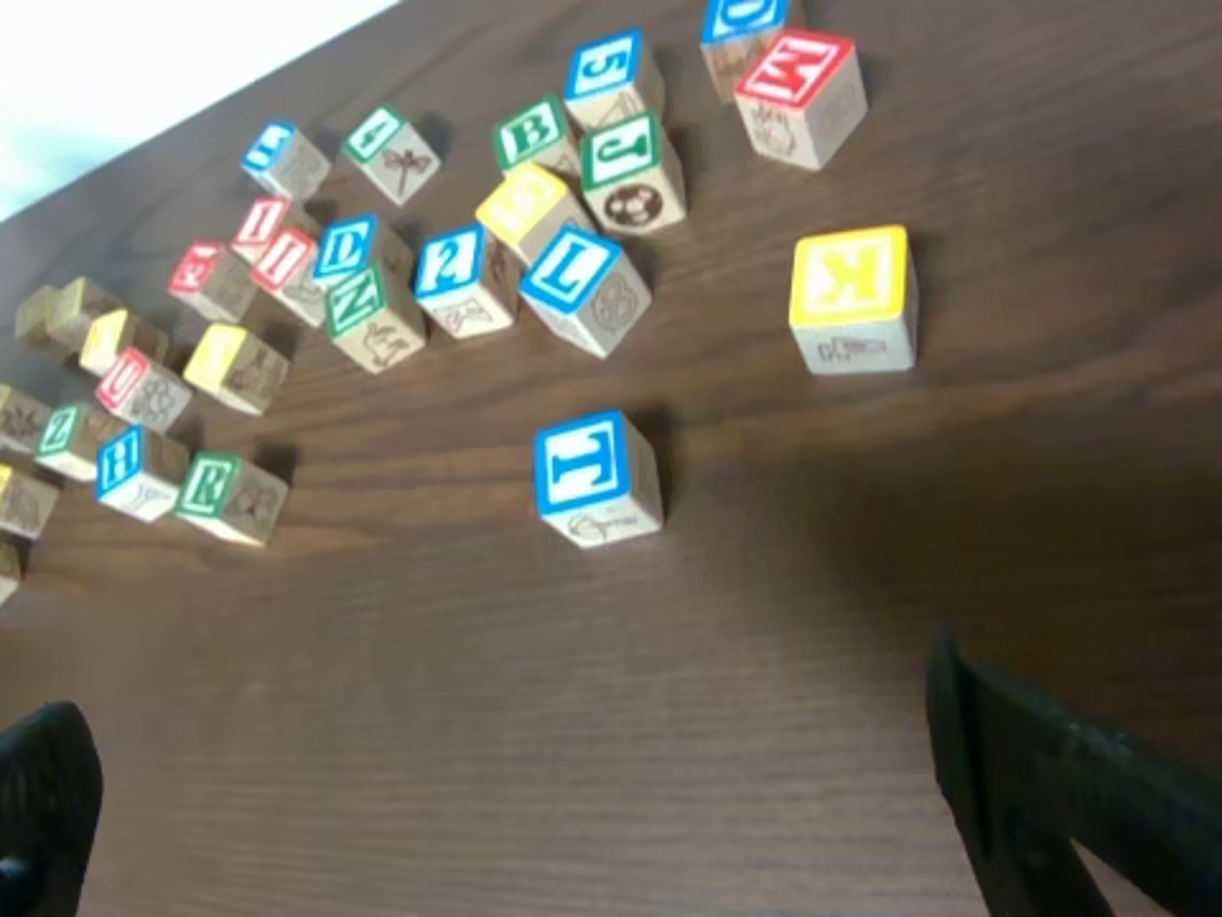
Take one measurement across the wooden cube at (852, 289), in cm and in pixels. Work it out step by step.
Actual span ≈ 4.0 cm
Edges: (849, 233), (858, 370)
Span in the image = √((858 − 849)² + (370 − 233)²) = 137 px
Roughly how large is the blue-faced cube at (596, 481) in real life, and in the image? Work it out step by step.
Actual span ≈ 4.1 cm
Edges: (579, 418), (612, 541)
Span in the image = √((612 − 579)² + (541 − 418)²) = 127 px
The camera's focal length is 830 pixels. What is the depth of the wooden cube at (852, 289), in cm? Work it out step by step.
Distance = focal length × actual span / span in the image = 830 × 4.0 / 137 = 24.2 cm
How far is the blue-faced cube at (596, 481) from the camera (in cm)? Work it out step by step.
Distance = focal length × actual span / span in the image = 830 × 4.1 / 127 = 26.8 cm
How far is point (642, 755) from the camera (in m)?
0.24
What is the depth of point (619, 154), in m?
0.30
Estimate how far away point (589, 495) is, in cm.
24.6
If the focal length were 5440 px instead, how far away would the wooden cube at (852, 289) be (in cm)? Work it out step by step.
Distance = focal length × actual span / span in the image = 5440 × 4.0 / 137 = 158.8 cm
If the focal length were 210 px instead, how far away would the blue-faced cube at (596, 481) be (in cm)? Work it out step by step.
Distance = focal length × actual span / span in the image = 210 × 4.1 / 127 = 6.8 cm
